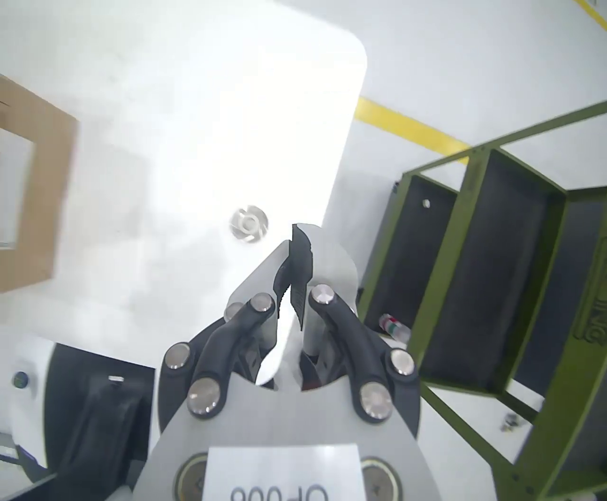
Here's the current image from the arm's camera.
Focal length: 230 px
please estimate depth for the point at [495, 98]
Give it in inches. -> 42.5 inches.
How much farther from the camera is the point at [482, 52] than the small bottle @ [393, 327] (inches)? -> That's about 8.7 inches.
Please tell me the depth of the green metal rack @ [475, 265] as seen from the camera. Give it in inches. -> Somewhere near 23.4 inches.
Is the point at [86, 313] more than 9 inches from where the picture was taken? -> Yes.
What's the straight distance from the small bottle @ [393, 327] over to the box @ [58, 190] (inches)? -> 38.2 inches
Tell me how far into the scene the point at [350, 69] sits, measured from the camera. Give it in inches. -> Its depth is about 14.0 inches.
